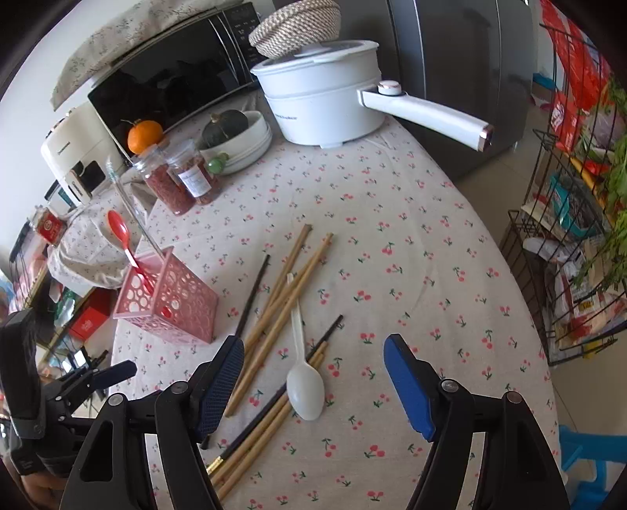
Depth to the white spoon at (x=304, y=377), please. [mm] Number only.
206

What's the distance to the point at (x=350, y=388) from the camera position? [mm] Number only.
200

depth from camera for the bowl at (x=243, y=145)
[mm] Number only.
379

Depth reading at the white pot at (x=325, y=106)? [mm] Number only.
315

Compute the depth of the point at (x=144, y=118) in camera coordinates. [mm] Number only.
374

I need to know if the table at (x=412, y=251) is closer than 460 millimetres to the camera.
yes

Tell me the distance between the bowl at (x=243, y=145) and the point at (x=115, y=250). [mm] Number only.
527

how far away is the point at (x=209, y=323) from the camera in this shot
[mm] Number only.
263

